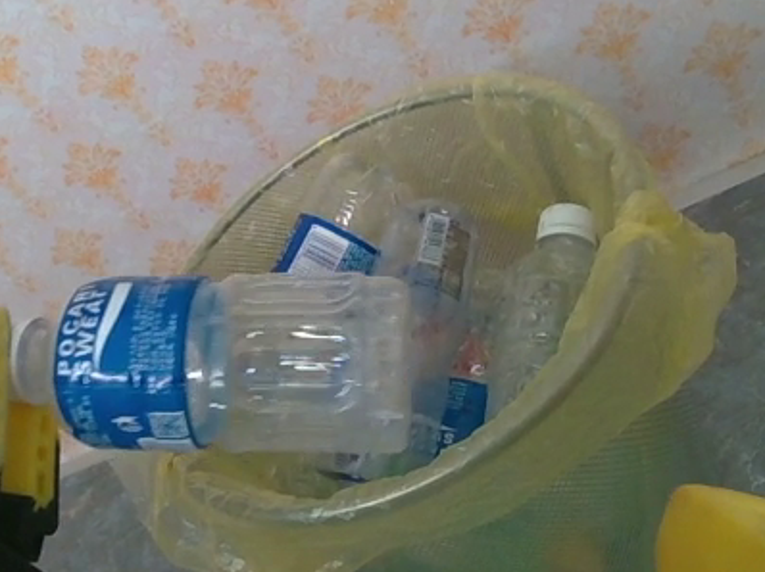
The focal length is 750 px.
When the yellow bag liner located at (677, 265) is moved to the red-orange labelled bottle located at (473, 357), does it go right or left in the photo?
Left.
To get to the red-orange labelled bottle located at (473, 357), does the yellow bag liner located at (677, 265) need to travel up or down in the frame?
Down.
fingertips past the red-orange labelled bottle located at (473, 357) after moving the gripper 70 centimeters forward?
Yes.
